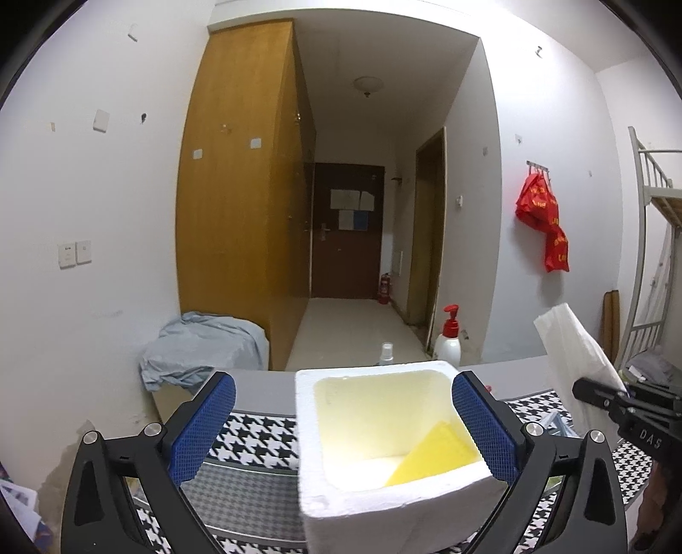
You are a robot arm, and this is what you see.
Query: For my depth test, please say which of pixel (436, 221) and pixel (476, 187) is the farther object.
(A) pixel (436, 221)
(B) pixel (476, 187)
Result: (A)
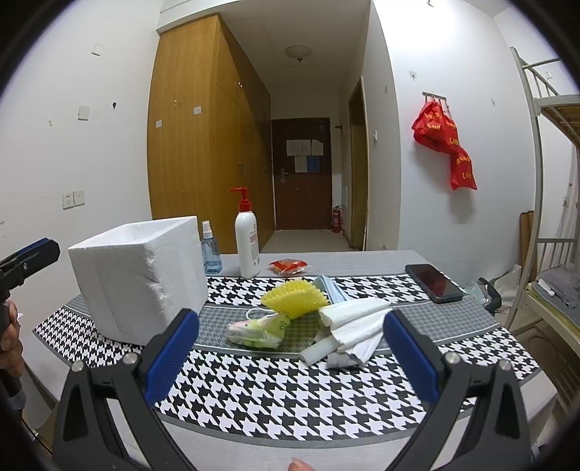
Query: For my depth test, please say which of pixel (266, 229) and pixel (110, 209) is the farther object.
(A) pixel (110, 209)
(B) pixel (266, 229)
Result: (B)
